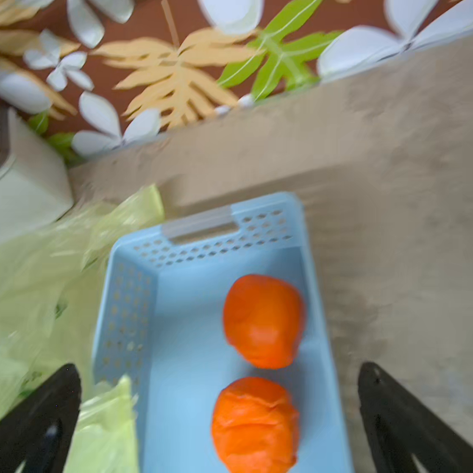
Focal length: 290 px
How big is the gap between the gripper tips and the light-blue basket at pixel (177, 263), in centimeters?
26
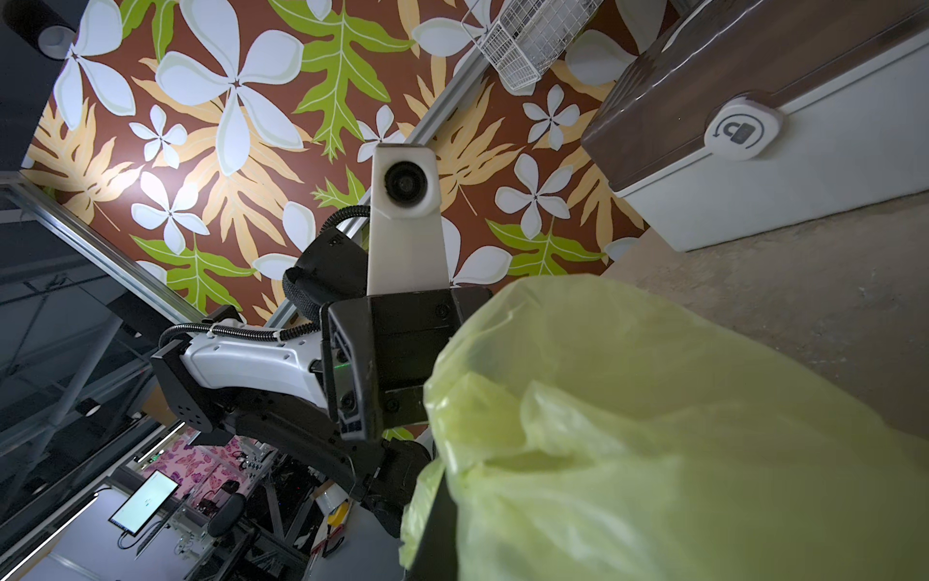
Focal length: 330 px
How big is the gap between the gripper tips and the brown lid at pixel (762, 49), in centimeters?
38
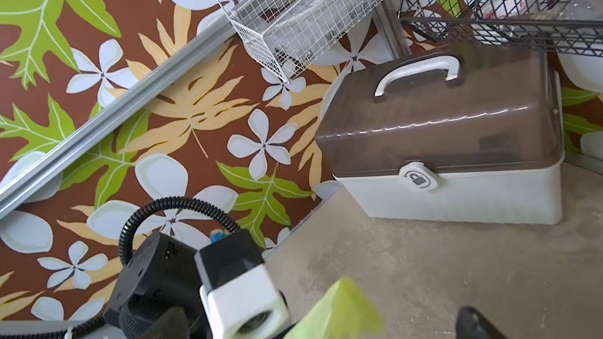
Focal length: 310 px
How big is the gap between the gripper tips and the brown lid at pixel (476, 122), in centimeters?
33
